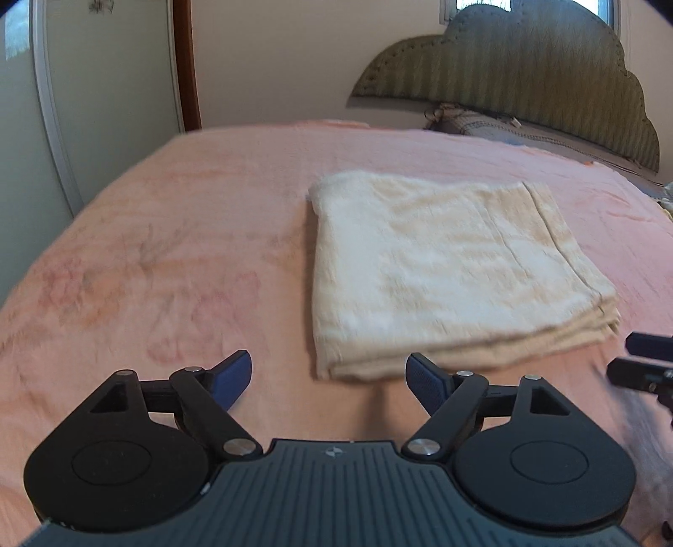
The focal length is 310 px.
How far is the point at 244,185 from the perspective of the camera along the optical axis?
36.6 cm

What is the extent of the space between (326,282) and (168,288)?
0.134m

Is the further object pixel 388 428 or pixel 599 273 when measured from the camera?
pixel 599 273

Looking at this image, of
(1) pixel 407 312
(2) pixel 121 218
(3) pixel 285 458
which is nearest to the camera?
(3) pixel 285 458

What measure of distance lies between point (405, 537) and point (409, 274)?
193mm

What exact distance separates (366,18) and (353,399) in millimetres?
1378

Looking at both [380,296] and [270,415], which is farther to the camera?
[380,296]

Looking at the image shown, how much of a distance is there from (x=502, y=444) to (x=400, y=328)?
0.121 metres

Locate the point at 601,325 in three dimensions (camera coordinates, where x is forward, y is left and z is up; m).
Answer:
(0.204, -0.237, -0.038)

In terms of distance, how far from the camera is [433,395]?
0.117m

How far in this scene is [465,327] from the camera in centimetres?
17.2

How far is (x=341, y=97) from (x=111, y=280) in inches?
49.35

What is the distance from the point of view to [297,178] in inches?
15.25

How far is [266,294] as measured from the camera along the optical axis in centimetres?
23.4

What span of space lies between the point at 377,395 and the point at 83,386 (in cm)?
19.8

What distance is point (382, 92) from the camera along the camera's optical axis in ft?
3.723

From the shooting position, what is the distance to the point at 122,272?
239 millimetres

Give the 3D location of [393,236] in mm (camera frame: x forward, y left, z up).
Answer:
(261, -49, 39)

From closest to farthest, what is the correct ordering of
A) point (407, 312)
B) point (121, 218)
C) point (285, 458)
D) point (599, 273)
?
point (285, 458), point (407, 312), point (599, 273), point (121, 218)

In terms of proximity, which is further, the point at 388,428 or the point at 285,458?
the point at 388,428

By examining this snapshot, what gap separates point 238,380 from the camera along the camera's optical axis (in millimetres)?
127

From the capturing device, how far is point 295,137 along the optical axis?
0.512 m

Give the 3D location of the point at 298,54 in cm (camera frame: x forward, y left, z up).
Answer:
(104.7, 15.7, 94.5)
